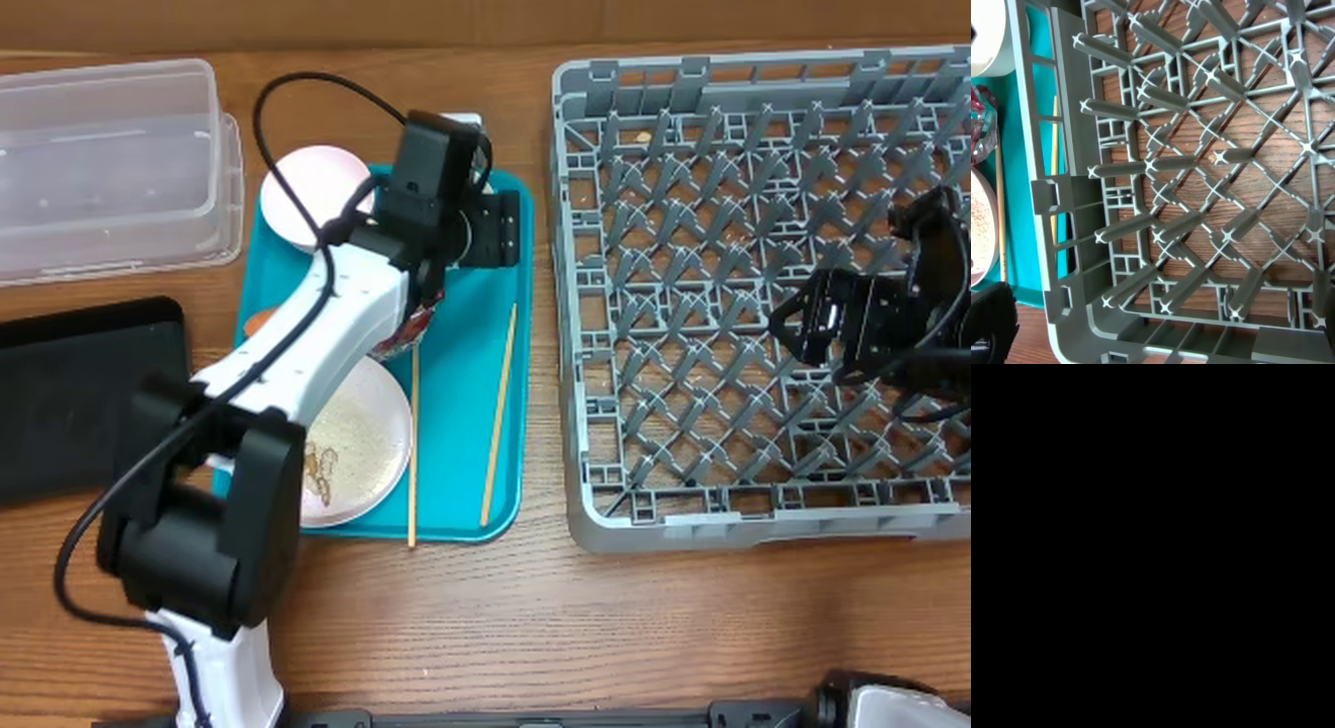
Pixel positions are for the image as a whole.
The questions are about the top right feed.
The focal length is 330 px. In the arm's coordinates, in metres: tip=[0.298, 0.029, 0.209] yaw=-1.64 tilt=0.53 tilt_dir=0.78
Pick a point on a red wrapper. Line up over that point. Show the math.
Red wrapper: at (976, 137)
Spot straight below the gripper: (1267, 201)
Error right in the image ≈ -0.350 m
Error up in the image ≈ 0.062 m
Image right, in the arm's axes = (cos(yaw), sin(yaw)) = (cos(-1.64), sin(-1.64)) = (-0.069, -0.998)
Image up, in the arm's axes = (-sin(yaw), cos(yaw)) = (0.998, -0.069)
Move = error right × image right + error up × image up = -0.350 × (-0.069, -0.998) + 0.062 × (0.998, -0.069) = (0.086, 0.345) m
New position = tip + move = (0.298, 0.029) + (0.086, 0.345) = (0.384, 0.374) m
Distance to move = √(0.086² + 0.345²) = 0.356 m
Lined up before the move (within 0.02 m)? 0.356 ≥ 0.02, so no
